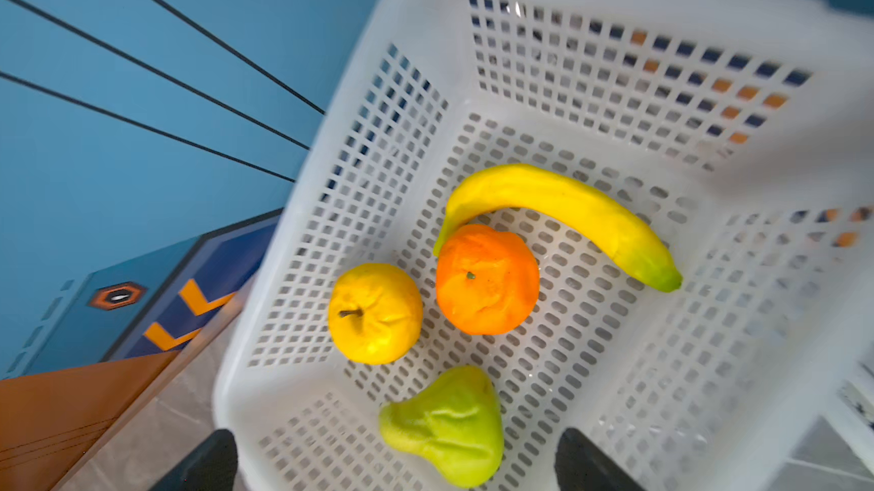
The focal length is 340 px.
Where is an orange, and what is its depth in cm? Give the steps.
Position in the image: (485, 264)
Opposite edges: (487, 227), (487, 334)
Span in pixels = 334 − 227 = 107 px
Real span ≈ 6.8 cm
Depth = focal length × real span ÷ span in pixels = 340 × 6.8 ÷ 107 = 21.6 cm
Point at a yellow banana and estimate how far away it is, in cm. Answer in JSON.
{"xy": [503, 186], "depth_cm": 24.0}
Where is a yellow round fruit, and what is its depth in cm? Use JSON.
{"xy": [374, 304], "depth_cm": 24.5}
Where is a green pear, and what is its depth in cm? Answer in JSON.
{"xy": [445, 427], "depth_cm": 21.7}
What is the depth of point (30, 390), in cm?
37.8
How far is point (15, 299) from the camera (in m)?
0.28
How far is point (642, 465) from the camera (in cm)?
16.9
